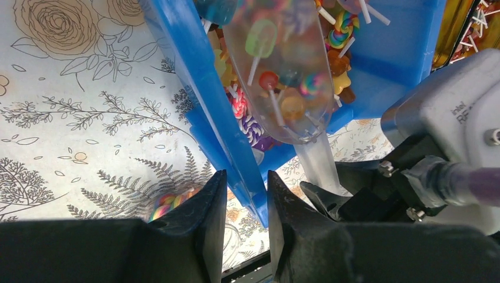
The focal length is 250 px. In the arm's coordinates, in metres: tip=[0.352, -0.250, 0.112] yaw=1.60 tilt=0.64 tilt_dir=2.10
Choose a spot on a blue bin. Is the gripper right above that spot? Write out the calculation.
Blue bin: at (392, 48)
Going straight down, the gripper lands at: (210, 137)
Error right in the image ≈ 0.130 m
Error up in the image ≈ 0.055 m
Image right, in the arm's axes = (cos(yaw), sin(yaw)) = (cos(1.60), sin(1.60)) = (-0.029, 1.000)
Image up, in the arm's axes = (-sin(yaw), cos(yaw)) = (-1.000, -0.029)
Move = error right * image right + error up * image up = 0.130 * (-0.029, 1.000) + 0.055 * (-1.000, -0.029) = (-0.059, 0.128) m
Goal = tip + move = (0.352, -0.250) + (-0.059, 0.128) = (0.293, -0.122) m
Distance to move = sqrt((-0.059)^2 + 0.128^2) = 0.141 m
Lined up (within 0.02 m)? 0.141 >= 0.02, so no
